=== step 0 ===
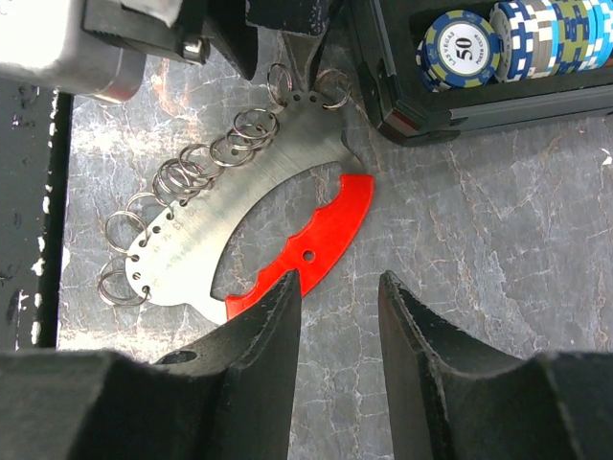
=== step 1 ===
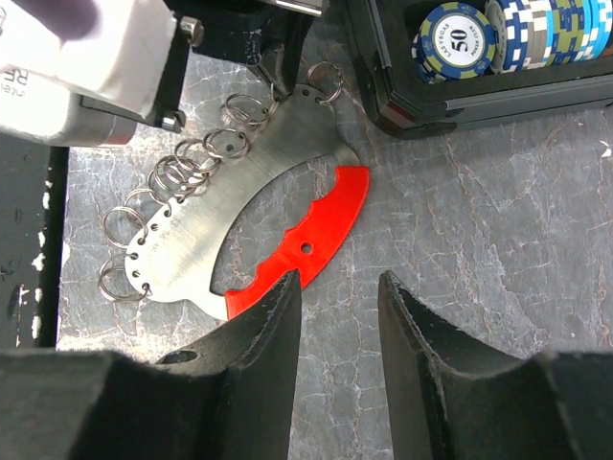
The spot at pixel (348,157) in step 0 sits 24.4 cm from the camera.
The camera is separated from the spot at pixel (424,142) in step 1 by 24.9 cm.
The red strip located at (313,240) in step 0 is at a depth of 23.7 cm.
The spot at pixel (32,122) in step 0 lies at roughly 23.5 cm from the camera.
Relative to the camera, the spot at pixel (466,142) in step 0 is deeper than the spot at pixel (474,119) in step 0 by 5.1 cm.
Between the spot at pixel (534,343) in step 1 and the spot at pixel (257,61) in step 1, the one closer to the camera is the spot at pixel (257,61) in step 1.
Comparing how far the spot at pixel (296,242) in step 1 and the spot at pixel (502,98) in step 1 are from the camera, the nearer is the spot at pixel (502,98) in step 1.
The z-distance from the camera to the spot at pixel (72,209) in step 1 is 23.5 cm.
